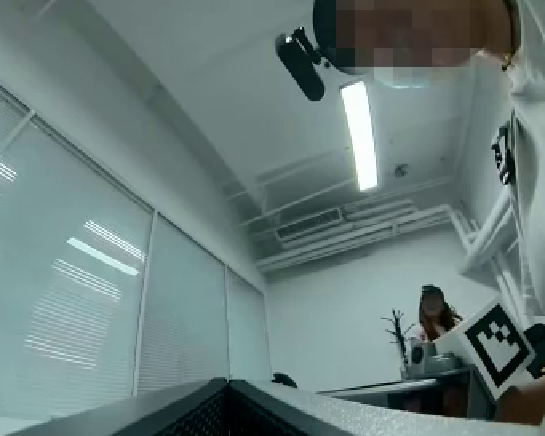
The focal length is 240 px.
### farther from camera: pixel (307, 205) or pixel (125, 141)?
pixel (307, 205)

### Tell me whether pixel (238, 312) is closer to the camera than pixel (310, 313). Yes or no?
yes

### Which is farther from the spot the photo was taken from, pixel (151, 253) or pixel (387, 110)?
pixel (387, 110)

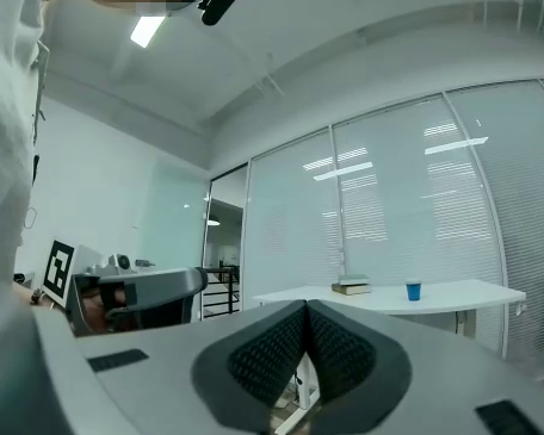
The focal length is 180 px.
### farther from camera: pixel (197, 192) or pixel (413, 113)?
pixel (197, 192)

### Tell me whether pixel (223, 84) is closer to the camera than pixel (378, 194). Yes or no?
no

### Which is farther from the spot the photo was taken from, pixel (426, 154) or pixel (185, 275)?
pixel (426, 154)

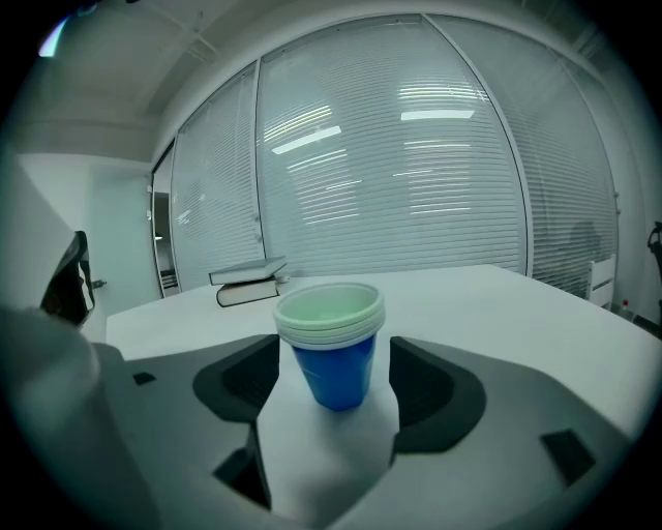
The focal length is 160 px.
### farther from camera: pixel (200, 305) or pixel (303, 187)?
pixel (303, 187)

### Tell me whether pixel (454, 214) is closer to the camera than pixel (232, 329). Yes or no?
no

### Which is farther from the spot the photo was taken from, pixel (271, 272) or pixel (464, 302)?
pixel (271, 272)

